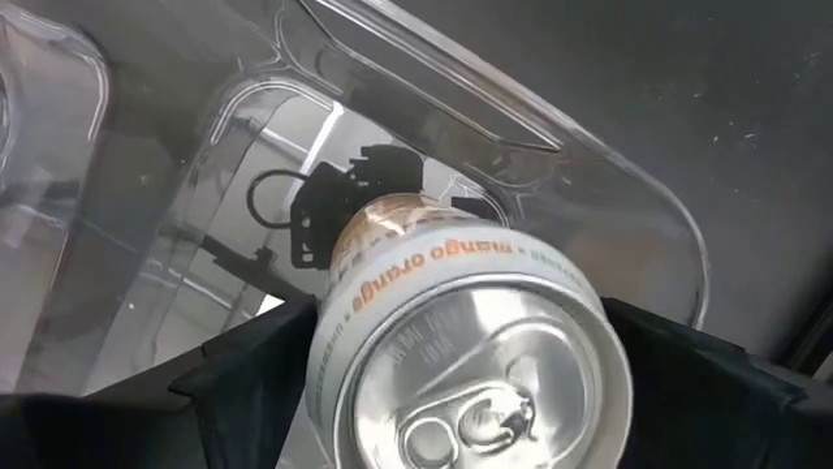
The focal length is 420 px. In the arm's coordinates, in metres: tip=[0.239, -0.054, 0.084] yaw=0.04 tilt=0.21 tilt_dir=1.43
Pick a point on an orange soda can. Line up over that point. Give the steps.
Orange soda can: pixel (456, 327)
Spot straight below the gripper: (460, 309)
Gap right in the picture ≈ -0.006 m
Gap up in the picture ≈ 0.008 m (measured parallel to the ground, though from here the point appears below the landing spot)
Picture right, in the arm's axes = (cos(yaw), sin(yaw)) = (cos(0.04), sin(0.04)) = (0.999, 0.040)
Picture up, in the arm's axes = (-sin(yaw), cos(yaw)) = (-0.040, 0.999)
Move = gap right × picture right + gap up × picture up = -0.006 × (0.999, 0.040) + 0.008 × (-0.040, 0.999) = (-0.006, 0.008) m
New position = tip + move = (0.239, -0.054) + (-0.006, 0.008) = (0.233, -0.046) m
Length of the move = √((-0.006)² + 0.008²) = 0.010 m
Lined up to begin with (within 0.02 m)? 0.010 < 0.02, so yes
